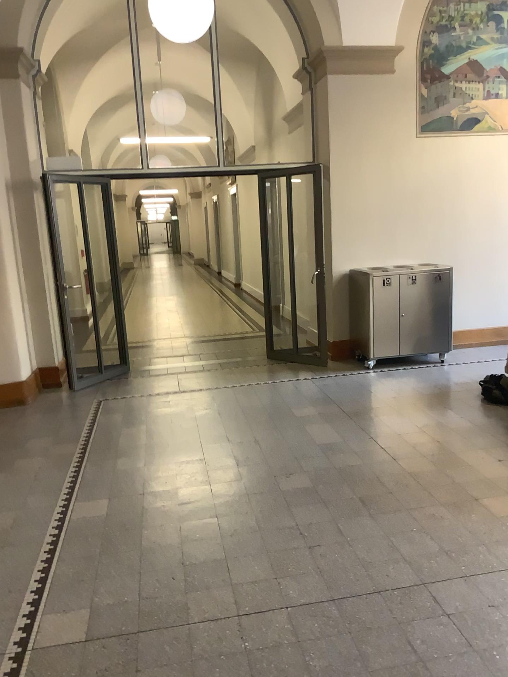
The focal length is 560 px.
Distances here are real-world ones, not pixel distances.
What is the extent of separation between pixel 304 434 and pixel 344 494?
3.19 ft

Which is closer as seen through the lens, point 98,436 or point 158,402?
point 98,436

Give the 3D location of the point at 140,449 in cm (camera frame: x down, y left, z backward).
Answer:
(79, 81, -400)

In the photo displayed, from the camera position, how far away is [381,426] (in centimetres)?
419

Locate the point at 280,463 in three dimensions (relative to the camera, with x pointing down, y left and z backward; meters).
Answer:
(0.82, -0.18, -3.69)

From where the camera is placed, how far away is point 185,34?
419 centimetres

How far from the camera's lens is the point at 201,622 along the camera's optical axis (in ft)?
7.40

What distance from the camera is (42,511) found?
10.6ft

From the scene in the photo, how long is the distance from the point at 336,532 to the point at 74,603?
4.14ft

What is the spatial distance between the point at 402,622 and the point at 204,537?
3.50 feet

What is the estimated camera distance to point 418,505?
3.03 meters

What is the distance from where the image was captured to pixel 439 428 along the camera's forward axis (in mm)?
4085

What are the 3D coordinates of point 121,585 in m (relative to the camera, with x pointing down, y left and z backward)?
(1.09, 0.59, -2.51)

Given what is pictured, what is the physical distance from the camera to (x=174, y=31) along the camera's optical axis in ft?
13.7

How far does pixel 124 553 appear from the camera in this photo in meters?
2.75

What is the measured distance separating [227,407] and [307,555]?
2229 mm

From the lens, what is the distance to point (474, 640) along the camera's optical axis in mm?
2072

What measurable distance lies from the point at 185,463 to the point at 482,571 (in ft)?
6.40

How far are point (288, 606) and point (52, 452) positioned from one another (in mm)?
2369
